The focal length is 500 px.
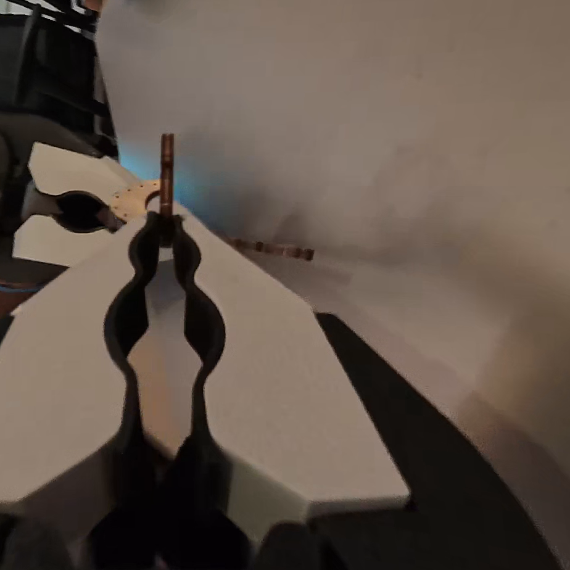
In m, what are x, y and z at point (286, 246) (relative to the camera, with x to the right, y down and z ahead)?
(-0.002, -0.017, 0.214)

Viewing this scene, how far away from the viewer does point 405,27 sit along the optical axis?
0.183 meters

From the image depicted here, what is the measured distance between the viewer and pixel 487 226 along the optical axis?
14.9cm

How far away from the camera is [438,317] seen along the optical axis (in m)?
0.156

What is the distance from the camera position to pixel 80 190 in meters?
0.234

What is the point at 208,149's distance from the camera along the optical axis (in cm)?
30.0

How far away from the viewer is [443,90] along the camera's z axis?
166 millimetres

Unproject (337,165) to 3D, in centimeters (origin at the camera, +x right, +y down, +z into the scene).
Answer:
(1.7, -4.7, 20.1)

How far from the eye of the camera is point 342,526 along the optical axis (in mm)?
65

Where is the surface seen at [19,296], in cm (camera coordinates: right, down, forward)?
(-24.9, 1.0, 42.1)

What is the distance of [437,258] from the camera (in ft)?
0.521

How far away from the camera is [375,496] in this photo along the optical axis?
69mm
